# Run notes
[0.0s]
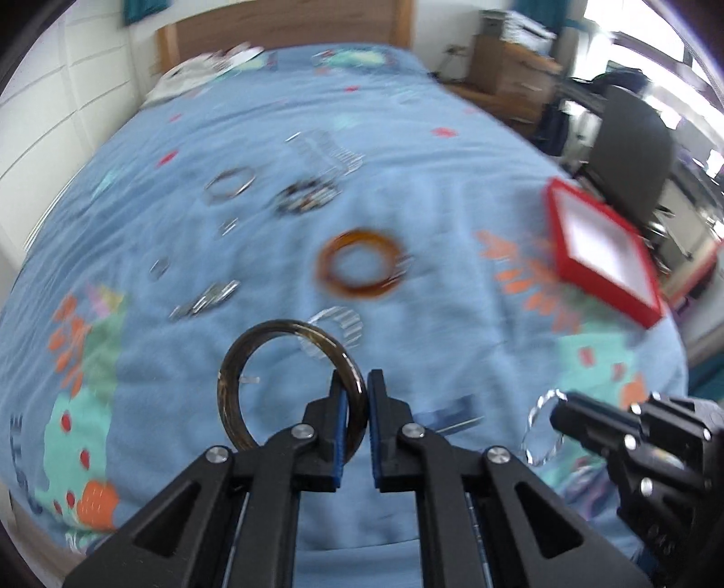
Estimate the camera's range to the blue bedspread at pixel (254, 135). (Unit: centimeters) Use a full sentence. The z-distance from the camera to the blue bedspread at pixel (254, 135) is 40.5 centimeters.
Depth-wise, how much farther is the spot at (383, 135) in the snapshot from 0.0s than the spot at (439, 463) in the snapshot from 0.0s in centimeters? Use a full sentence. Seen from the camera, the spot at (383, 135) in the snapshot from 0.0s lies further off than the spot at (439, 463) in the snapshot from 0.0s by about 35.5 centimeters.
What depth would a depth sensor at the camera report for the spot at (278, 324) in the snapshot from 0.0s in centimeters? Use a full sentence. The camera sees the spot at (278, 324) in the snapshot from 0.0s at a depth of 12.2 centimeters.
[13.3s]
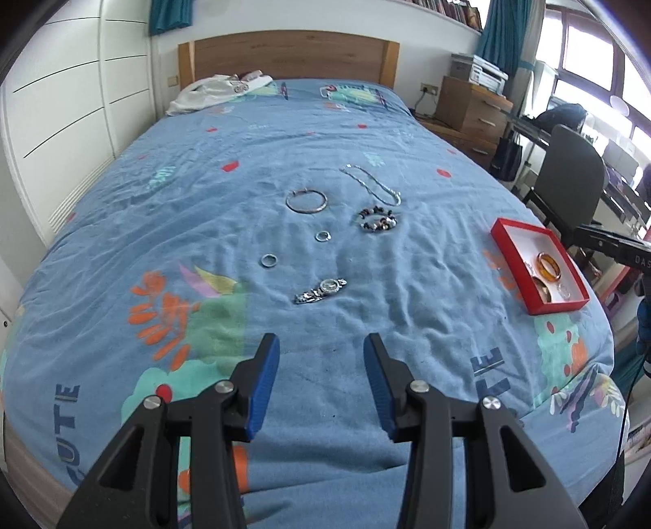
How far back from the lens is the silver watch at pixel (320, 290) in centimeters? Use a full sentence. Relative to the camera, the silver watch at pixel (320, 290) sits at a depth of 30.4 centimeters.
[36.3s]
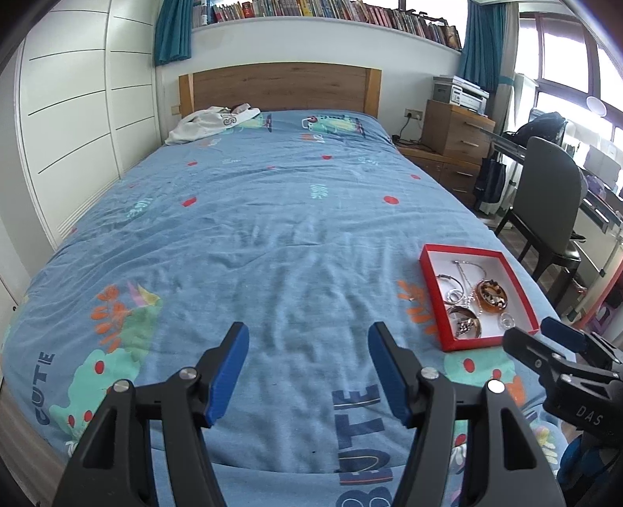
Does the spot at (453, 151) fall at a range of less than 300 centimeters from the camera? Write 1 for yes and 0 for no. 1
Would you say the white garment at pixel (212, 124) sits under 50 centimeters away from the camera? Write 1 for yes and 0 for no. 0
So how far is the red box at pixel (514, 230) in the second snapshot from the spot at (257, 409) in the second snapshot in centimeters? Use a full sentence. Going straight from the red box at pixel (514, 230) in the second snapshot to the spot at (257, 409) in the second snapshot covers 56.8 centimeters.
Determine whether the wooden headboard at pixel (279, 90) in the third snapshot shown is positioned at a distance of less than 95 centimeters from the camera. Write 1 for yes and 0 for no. 0
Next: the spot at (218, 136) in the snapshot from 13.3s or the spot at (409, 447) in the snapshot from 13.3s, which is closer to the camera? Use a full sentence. Between the spot at (218, 136) in the snapshot from 13.3s and the spot at (409, 447) in the snapshot from 13.3s, the one closer to the camera is the spot at (409, 447) in the snapshot from 13.3s.
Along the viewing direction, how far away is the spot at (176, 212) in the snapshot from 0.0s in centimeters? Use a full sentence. The distance between the lens and the spot at (176, 212) in the snapshot from 0.0s is 28.7 centimeters.
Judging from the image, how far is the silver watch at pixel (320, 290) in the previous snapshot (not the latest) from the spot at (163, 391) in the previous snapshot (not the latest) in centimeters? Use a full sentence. As the crow flies, the silver watch at pixel (320, 290) in the previous snapshot (not the latest) to the spot at (163, 391) in the previous snapshot (not the latest) is 22.0 centimeters.
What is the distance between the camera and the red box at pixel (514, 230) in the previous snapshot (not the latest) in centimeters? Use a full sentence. In camera coordinates, the red box at pixel (514, 230) in the previous snapshot (not the latest) has a depth of 41.4 centimeters.
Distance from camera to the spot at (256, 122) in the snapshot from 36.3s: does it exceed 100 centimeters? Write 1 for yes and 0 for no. 1
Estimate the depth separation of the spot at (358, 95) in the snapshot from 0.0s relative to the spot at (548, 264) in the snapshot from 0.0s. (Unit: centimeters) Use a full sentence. The distance from the camera to the spot at (358, 95) in the snapshot from 0.0s minus the distance to the spot at (548, 264) in the snapshot from 0.0s comes out to 32.2 centimeters.
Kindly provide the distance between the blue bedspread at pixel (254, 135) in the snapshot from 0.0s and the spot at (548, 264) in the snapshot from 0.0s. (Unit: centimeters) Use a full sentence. The distance of the blue bedspread at pixel (254, 135) in the snapshot from 0.0s from the spot at (548, 264) in the snapshot from 0.0s is about 50.2 centimeters.
